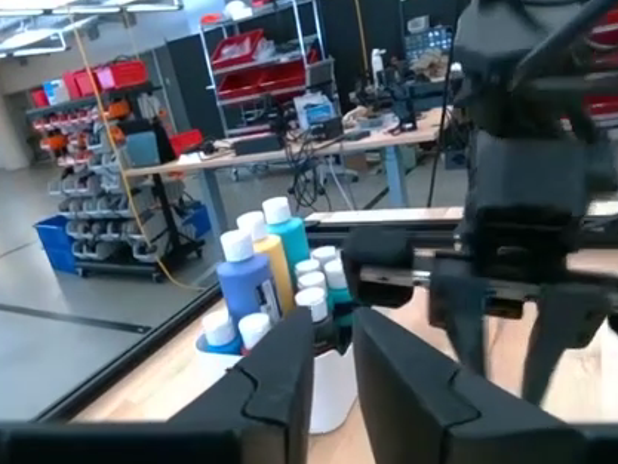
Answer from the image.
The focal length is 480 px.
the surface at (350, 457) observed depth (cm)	38.0
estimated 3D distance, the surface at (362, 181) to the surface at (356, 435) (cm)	377.4
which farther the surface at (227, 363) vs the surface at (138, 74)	surface at (138, 74)
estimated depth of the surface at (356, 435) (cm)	40.2
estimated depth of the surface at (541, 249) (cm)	25.6
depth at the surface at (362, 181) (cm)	410.6
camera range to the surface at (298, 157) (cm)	227.6
